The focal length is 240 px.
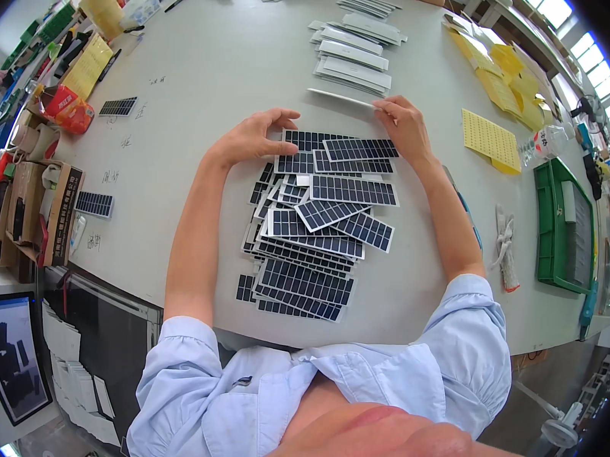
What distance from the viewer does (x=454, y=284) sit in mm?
259

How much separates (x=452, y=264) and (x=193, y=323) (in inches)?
15.15

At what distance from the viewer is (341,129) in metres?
0.38

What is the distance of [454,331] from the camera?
0.19m

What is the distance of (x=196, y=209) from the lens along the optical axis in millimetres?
281

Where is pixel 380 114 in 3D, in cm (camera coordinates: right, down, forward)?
(13.0, -19.2, 35.0)

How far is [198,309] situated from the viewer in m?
0.27

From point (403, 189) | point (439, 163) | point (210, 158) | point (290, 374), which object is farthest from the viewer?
point (403, 189)

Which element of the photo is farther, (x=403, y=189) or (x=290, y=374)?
(x=403, y=189)

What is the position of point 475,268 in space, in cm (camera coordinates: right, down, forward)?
(27.3, 6.0, 29.9)

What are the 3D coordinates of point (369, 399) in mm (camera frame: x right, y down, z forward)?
(56, 140, 151)

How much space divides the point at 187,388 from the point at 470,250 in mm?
416

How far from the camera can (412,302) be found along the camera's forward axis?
0.35 metres

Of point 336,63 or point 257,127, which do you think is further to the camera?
point 336,63

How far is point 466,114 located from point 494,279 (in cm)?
36.9

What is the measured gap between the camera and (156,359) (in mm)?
171

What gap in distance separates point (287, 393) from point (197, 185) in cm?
26.4

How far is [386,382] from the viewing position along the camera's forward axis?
15.8cm

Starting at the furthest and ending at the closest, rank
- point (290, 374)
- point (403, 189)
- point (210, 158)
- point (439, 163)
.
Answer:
point (403, 189) > point (439, 163) > point (210, 158) > point (290, 374)

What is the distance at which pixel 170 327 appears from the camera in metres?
0.22

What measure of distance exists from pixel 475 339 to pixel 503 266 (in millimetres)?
326

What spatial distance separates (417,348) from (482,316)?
9.8 cm

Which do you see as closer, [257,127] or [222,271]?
[257,127]
